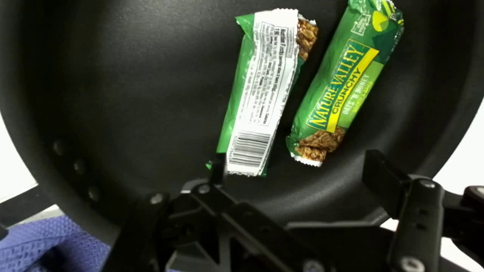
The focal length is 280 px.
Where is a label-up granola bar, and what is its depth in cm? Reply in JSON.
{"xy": [343, 82], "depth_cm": 19.4}
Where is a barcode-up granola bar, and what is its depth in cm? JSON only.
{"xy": [261, 91], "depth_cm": 18.6}
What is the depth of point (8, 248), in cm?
20.5
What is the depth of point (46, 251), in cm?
22.8
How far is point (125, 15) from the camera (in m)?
0.168
